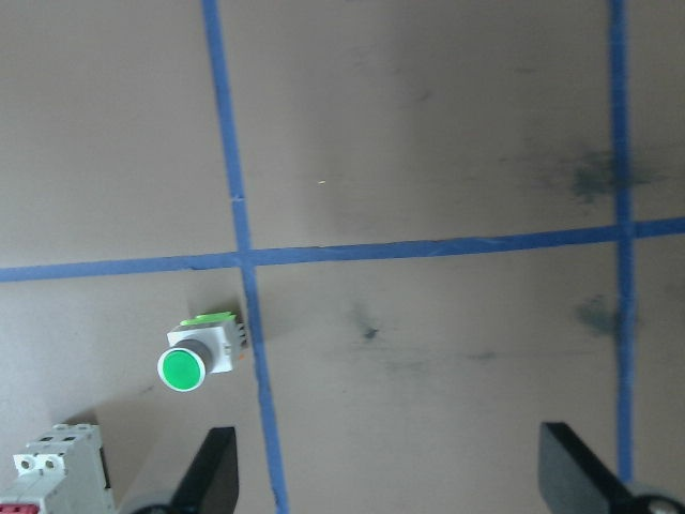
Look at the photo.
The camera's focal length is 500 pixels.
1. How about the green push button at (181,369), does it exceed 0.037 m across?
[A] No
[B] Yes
[A]
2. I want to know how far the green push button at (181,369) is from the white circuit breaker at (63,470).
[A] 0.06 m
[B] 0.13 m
[B]
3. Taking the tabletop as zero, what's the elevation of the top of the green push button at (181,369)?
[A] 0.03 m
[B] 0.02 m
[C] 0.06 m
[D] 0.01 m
[C]
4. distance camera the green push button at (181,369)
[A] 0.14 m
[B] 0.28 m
[B]
